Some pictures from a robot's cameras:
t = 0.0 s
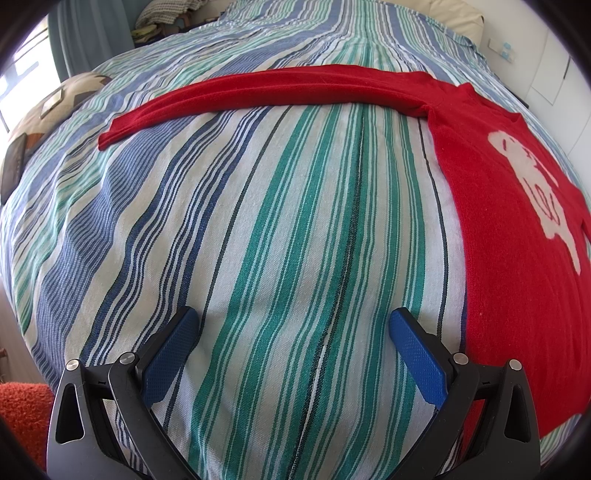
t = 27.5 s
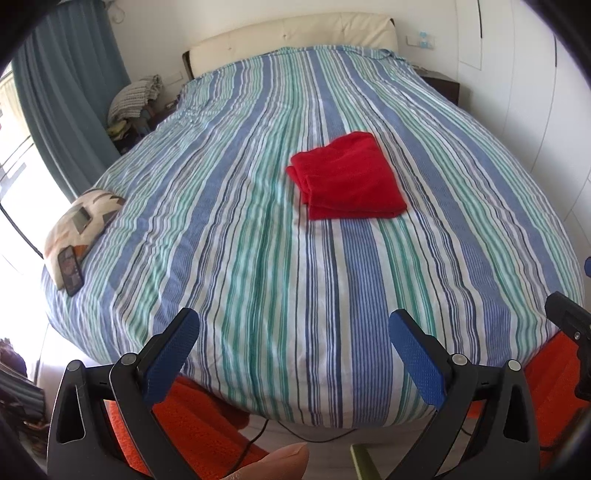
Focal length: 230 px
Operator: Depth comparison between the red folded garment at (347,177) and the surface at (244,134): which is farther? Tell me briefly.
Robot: The surface at (244,134) is farther.
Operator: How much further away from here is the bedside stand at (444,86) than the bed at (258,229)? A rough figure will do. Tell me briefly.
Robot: It's 670 millimeters farther away.
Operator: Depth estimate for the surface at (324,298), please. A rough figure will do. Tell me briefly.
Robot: Somewhere near 316 millimeters.
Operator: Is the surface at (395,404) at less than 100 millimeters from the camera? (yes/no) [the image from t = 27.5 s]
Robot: no
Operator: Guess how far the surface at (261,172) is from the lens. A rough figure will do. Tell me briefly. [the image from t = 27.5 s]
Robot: 528 millimeters.
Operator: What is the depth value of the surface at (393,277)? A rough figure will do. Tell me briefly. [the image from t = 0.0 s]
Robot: It's roughly 100 millimeters from the lens.
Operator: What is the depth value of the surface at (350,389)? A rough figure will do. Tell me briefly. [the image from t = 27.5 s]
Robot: The camera is 248 millimeters from the surface at (350,389).
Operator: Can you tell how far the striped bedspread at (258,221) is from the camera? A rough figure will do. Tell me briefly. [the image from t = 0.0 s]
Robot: It's 112 millimeters away.
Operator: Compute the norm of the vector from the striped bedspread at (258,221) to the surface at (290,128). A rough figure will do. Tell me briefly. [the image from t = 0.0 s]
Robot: 81 millimeters
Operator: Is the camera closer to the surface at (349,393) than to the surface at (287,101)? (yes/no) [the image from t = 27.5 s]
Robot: yes
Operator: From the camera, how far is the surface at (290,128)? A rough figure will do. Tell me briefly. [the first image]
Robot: It's roughly 148 millimeters from the lens.
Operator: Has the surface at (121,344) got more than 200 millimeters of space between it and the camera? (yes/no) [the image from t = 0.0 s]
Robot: no
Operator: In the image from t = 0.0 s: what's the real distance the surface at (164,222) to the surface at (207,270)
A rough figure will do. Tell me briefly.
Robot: Around 41 millimeters.
